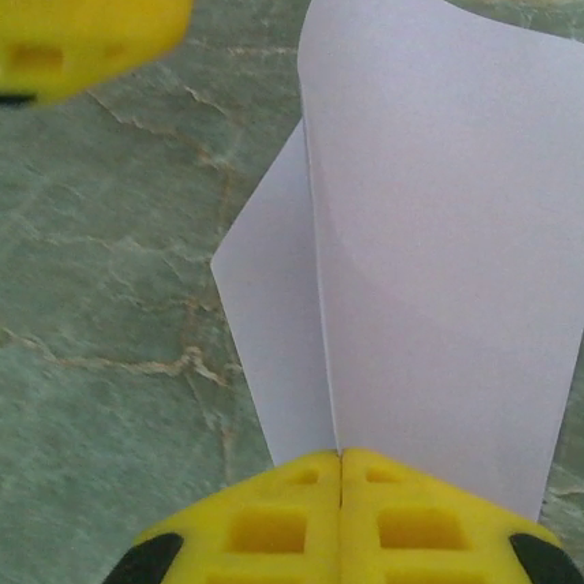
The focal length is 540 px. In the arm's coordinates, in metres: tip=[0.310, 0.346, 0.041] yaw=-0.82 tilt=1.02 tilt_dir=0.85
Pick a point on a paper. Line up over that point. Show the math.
Paper: pixel (461, 213)
Where the gripper would land: (363, 498)
Error right in the image ≈ 0.028 m
Error up in the image ≈ 0.071 m
Image right, in the arm's axes = (cos(yaw), sin(yaw)) = (cos(-0.82), sin(-0.82)) = (0.682, -0.731)
Image up, in the arm's axes = (-sin(yaw), cos(yaw)) = (0.731, 0.682)
Move = error right × image right + error up × image up = 0.028 × (0.682, -0.731) + 0.071 × (0.731, 0.682) = (0.071, 0.028) m
Target = tip + move = (0.310, 0.346) + (0.071, 0.028) = (0.381, 0.374) m
Distance to move = √(0.071² + 0.028²) = 0.076 m
Lined up before the move (within 0.02 m)? 0.076 ≥ 0.02, so no
